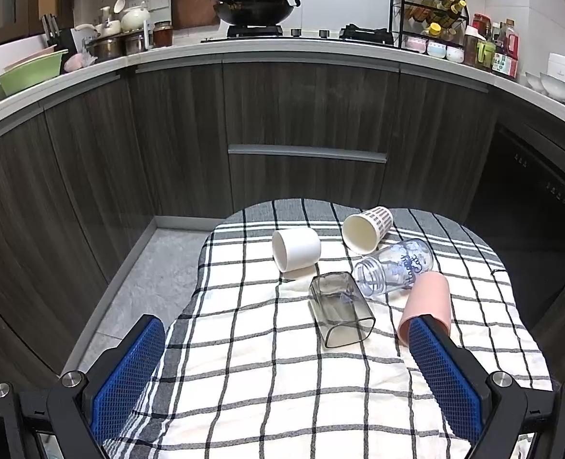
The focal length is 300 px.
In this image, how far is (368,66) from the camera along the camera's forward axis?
84.2 cm

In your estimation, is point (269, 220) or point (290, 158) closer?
point (269, 220)

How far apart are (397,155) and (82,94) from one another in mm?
1114

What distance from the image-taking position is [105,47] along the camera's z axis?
3.701 ft

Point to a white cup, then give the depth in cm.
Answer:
(295, 249), 45.6 cm

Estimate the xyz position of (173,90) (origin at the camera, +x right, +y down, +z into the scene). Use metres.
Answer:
(-0.401, -0.511, 0.952)

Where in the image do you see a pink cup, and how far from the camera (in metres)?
(427, 303), 0.348 metres

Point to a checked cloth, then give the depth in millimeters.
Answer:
(270, 412), 300 millimeters

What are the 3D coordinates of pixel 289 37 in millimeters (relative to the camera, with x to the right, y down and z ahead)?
(21, -659, 861)

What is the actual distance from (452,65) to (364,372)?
97.3 cm

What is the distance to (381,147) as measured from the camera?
101.5 centimetres

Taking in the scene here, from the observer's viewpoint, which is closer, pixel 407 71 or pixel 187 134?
pixel 407 71

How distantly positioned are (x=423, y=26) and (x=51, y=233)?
5.684 ft

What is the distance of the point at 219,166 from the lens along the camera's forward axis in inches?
44.62

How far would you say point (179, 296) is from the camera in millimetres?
1067

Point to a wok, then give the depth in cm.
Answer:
[258,5], 88.1 cm

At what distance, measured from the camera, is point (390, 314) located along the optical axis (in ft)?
1.36

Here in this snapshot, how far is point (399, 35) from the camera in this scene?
3.319 ft

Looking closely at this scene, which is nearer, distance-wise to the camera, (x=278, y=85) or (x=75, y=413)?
(x=75, y=413)

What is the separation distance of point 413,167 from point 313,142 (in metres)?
0.40

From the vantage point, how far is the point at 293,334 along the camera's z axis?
1.289ft

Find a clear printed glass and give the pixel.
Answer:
(393, 267)

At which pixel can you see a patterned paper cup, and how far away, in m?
(367, 228), 0.499 m
